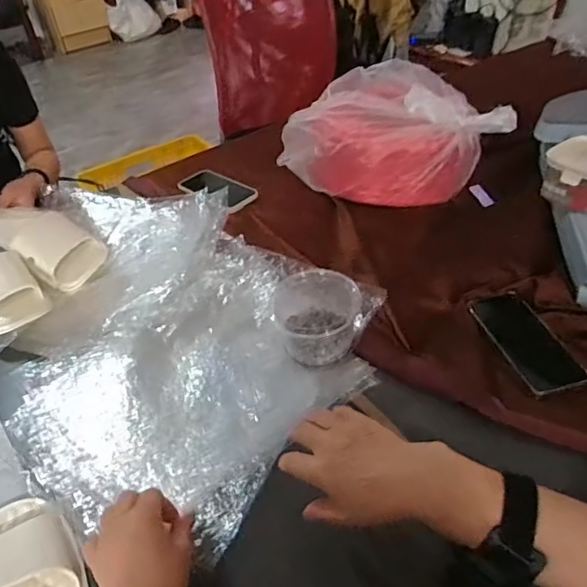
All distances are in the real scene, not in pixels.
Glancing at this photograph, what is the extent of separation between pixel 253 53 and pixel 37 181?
1.039 metres

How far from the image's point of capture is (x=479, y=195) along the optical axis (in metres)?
0.976

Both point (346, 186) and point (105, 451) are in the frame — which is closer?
point (105, 451)

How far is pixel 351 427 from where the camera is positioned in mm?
422

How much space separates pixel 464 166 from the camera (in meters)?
0.934

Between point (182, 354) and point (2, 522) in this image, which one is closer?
point (2, 522)

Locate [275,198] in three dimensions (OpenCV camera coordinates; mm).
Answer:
(-37, -183, 988)

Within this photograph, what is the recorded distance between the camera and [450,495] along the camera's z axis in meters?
0.356

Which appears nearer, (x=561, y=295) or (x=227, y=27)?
(x=561, y=295)

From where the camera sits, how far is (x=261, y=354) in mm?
675

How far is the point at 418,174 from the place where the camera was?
913 mm

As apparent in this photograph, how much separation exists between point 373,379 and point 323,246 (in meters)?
0.303

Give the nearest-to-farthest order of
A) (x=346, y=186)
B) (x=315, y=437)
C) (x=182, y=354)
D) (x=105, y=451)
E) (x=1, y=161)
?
(x=315, y=437) < (x=105, y=451) < (x=182, y=354) < (x=346, y=186) < (x=1, y=161)

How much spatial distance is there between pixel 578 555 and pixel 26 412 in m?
0.594

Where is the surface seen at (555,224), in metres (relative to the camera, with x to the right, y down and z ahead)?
(0.442, -0.114, 0.887)

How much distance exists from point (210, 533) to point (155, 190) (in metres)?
0.751

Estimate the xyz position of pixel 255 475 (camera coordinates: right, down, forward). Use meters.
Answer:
(-0.041, 0.197, 0.526)

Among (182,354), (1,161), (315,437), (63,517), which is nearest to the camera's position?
(315,437)

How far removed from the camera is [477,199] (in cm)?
97.7

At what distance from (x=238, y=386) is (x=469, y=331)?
314mm

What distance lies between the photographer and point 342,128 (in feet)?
2.915

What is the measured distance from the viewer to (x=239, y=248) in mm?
804

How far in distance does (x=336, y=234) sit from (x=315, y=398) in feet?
1.181
